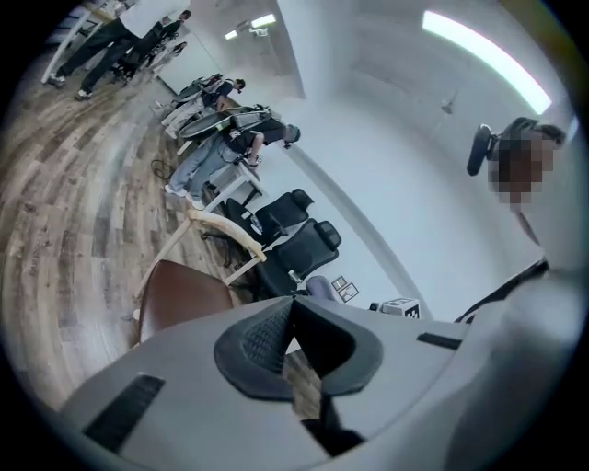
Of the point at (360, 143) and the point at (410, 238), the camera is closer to the point at (410, 238).
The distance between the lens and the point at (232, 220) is 1.21 m.
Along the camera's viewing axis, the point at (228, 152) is 1.14 m out.
